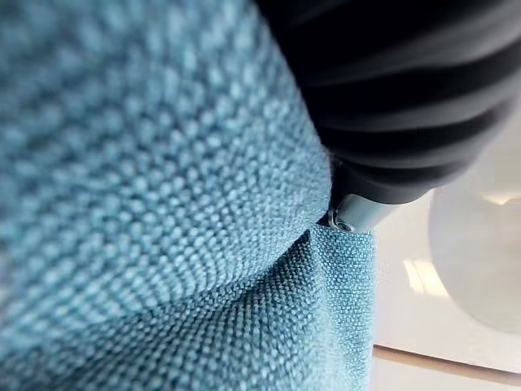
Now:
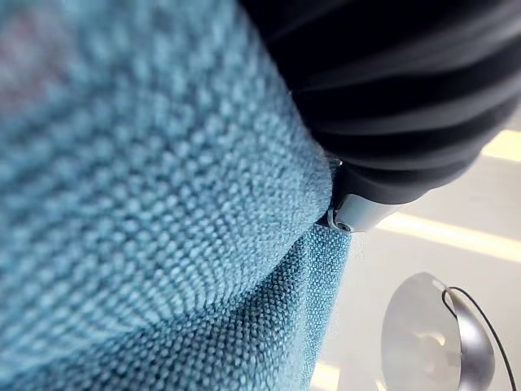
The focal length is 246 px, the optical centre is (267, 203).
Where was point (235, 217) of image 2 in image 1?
moved
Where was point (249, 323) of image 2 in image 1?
moved
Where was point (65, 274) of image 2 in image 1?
moved
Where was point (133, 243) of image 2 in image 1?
moved
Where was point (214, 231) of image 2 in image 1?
moved
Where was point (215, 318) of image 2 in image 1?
moved
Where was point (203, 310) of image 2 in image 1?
moved
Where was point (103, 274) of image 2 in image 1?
moved
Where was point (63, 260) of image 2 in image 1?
moved
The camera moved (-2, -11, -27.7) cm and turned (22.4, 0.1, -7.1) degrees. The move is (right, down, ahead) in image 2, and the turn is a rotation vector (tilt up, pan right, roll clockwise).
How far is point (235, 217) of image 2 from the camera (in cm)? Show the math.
In image 1: it moved, so can't triangulate
Depth by eye ≈ 6.3 cm
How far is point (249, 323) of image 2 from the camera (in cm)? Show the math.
In image 1: it moved, so can't triangulate
Depth by eye ≈ 7.5 cm
